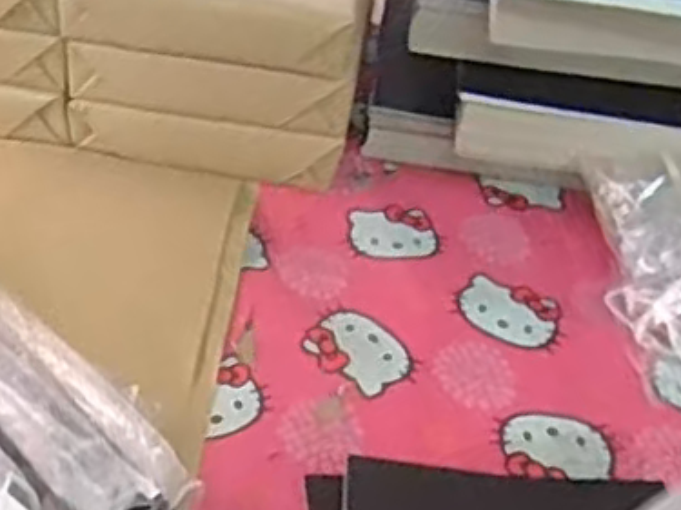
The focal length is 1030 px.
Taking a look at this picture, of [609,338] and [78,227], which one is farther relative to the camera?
[78,227]

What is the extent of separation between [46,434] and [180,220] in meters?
0.372

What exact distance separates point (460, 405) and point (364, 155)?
0.308 meters

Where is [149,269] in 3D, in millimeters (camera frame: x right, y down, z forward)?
(-191, 15, 1015)

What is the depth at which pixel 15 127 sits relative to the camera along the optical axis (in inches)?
37.84

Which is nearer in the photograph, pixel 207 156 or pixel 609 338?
pixel 609 338

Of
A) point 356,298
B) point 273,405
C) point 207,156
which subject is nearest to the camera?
point 273,405

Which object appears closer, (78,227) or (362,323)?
(362,323)

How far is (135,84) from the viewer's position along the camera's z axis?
0.925m

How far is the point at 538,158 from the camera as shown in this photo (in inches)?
36.96

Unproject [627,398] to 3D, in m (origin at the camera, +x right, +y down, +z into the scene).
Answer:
(0.216, 0.109, 0.836)

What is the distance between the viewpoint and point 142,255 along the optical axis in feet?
3.317

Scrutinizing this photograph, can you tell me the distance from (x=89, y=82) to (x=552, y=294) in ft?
1.484

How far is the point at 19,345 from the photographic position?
2.374ft

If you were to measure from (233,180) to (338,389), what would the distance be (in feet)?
0.868

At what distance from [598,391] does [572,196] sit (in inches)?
9.31

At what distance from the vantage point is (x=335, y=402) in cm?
79.1

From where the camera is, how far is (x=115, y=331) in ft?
2.877

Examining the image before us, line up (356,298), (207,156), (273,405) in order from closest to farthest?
(273,405) < (356,298) < (207,156)

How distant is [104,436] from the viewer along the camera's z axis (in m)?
0.687

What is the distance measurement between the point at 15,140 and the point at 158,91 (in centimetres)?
15.8

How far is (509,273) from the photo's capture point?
92.9cm

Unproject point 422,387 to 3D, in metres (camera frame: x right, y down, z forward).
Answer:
(0.061, 0.102, 0.816)
